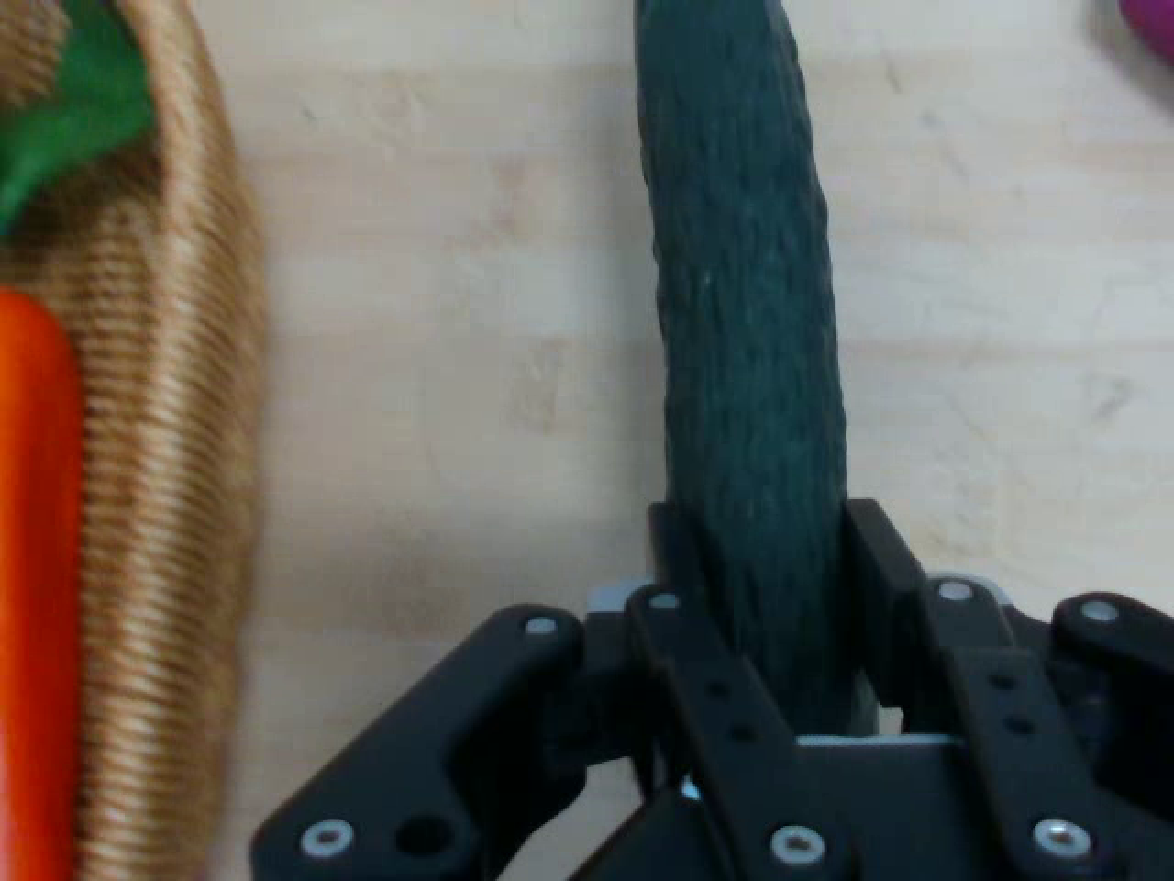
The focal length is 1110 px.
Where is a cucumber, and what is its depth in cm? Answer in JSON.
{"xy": [743, 331], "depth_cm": 19.1}
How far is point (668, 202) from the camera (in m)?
0.204
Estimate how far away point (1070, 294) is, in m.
0.246
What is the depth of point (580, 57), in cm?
28.2
